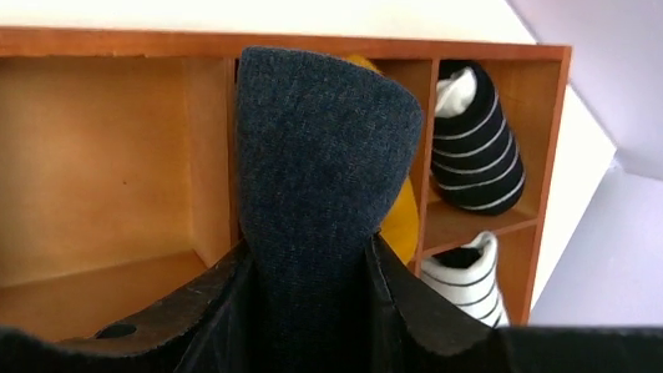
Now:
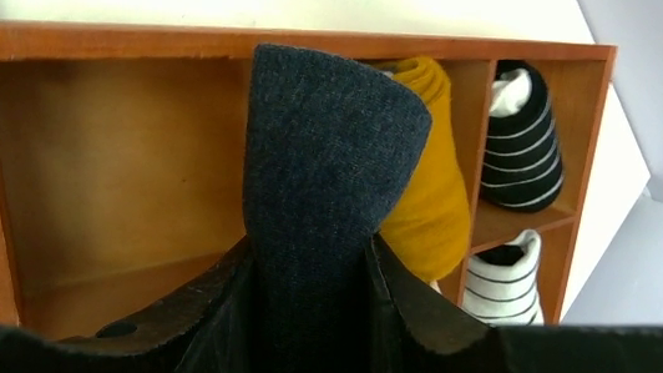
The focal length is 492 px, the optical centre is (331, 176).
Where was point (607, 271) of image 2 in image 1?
[580, 253]
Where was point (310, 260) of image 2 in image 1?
on the gripper
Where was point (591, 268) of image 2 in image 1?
[558, 255]
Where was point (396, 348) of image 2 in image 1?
on the gripper
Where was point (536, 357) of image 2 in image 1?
on the gripper
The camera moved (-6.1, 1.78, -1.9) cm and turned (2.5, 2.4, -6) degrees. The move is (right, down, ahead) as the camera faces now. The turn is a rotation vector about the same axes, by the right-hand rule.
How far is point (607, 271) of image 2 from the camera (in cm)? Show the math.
Match in image 1: (580, 253)
Lens distortion: small
Without the rotation = (580, 253) rotated by (-2.5, -2.4, 6) degrees = (546, 298)
Disparity in x = 546 − 607 = -61 px
Pixels from centre = 546 − 331 = 215 px
Depth = (focal length × move right − pixels from centre × move ahead) ÷ disparity = (492 × (-6.1) − 215 × (-1.9)) ÷ (-61) = (-3001.2 − (-408.5)) ÷ (-61) = -2592.7 ÷ (-61) = 42.5 cm
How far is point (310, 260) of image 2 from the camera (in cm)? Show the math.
Match in image 1: it moves with the camera, so can't triangulate
Depth by eye ≈ 11.6 cm
